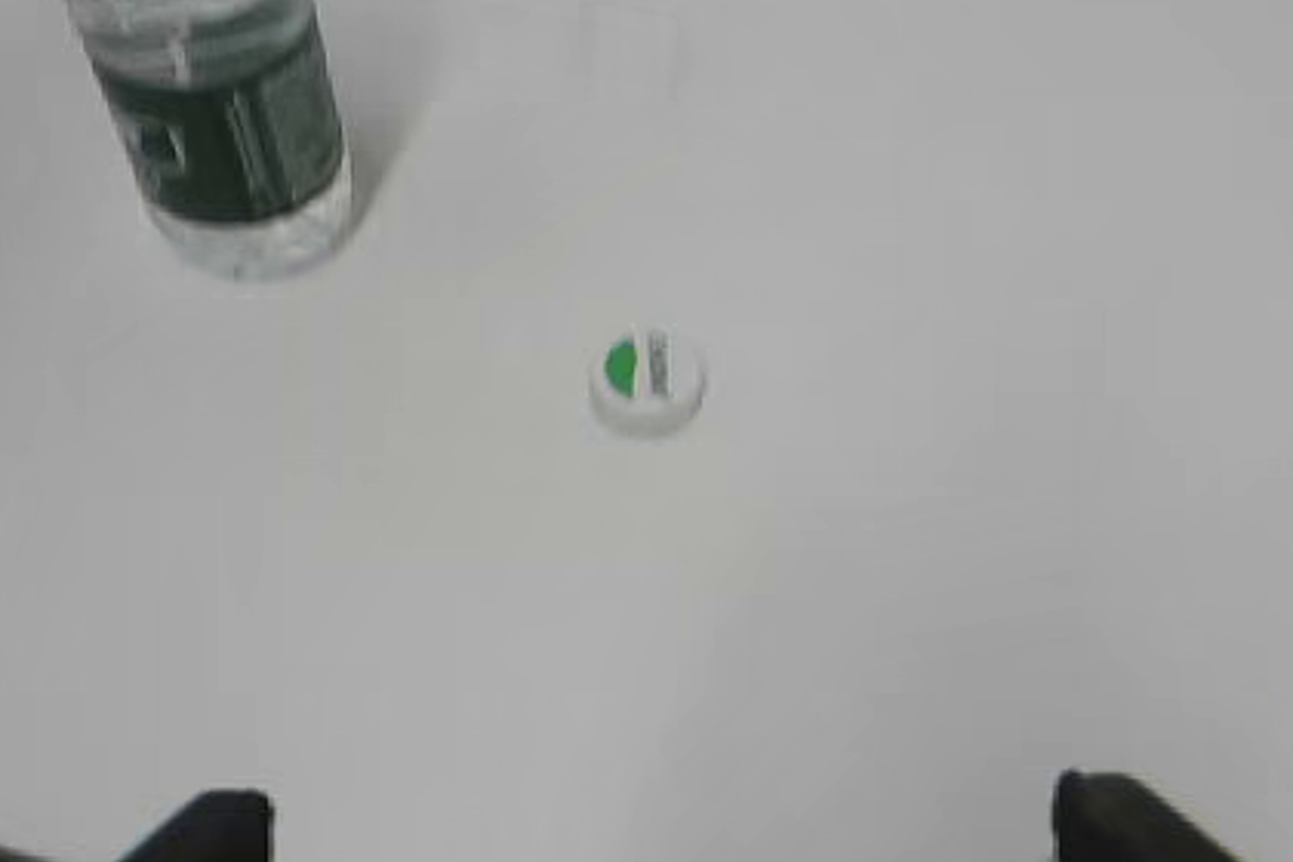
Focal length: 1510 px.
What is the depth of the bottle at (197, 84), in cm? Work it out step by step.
Actual size: about 5.3 cm
Edges: (109, 103), (323, 57)
Size in pixels = sqrt((323 - 109)^2 + (103 - 57)^2) = 219 px
Depth = focal length * actual size / size in pixels = 1510 * 5.3 / 219 = 36.5 cm
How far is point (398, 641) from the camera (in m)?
0.380
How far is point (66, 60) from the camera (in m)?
0.472
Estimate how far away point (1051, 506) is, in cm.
40.9
